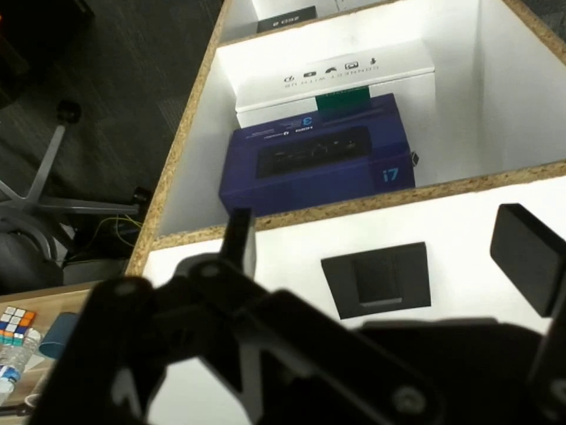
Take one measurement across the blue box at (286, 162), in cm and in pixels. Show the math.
Physical size: about 17.4 cm
Opposite edges: (222, 175), (406, 139)
Size in the image = sqrt((406 - 222)^2 + (175 - 139)^2) = 187 px
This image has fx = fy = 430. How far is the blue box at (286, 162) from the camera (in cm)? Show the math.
Distance from the camera = focal length * physical size / size in the image = 430 * 17.4 / 187 = 40.0 cm
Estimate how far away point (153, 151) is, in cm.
149.6
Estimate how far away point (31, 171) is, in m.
1.543
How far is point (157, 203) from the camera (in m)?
0.297
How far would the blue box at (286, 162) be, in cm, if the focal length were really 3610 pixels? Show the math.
Distance from the camera = focal length * physical size / size in the image = 3610 * 17.4 / 187 = 335.9 cm
